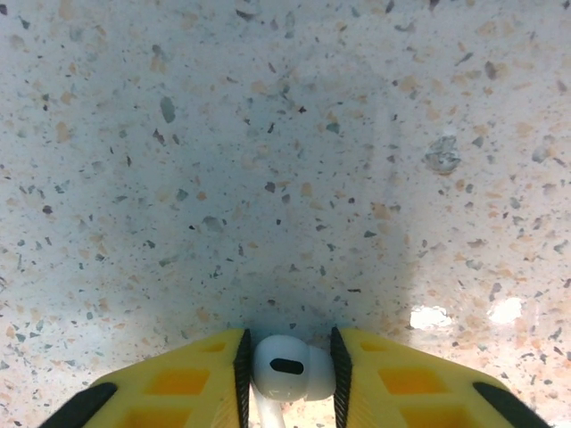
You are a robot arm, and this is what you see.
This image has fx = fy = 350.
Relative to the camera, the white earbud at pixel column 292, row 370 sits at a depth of 3.2 in.
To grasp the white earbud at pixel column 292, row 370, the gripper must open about 0.8 in.
